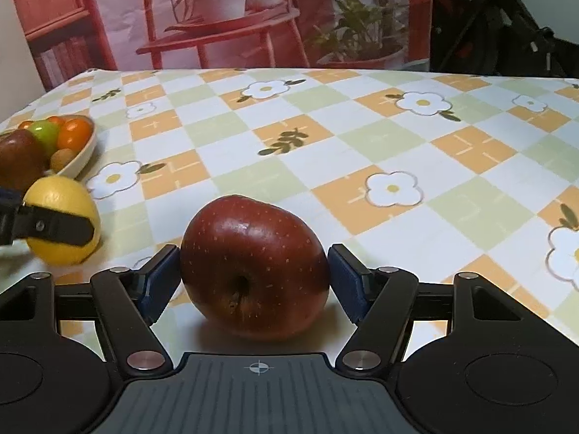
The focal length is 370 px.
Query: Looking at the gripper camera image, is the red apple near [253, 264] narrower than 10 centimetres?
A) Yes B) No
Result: A
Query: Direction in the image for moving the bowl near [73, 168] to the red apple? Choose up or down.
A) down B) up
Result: A
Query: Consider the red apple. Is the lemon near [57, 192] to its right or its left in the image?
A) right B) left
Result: B
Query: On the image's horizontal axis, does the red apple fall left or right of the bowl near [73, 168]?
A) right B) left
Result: A
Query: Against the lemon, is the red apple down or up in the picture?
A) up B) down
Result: B
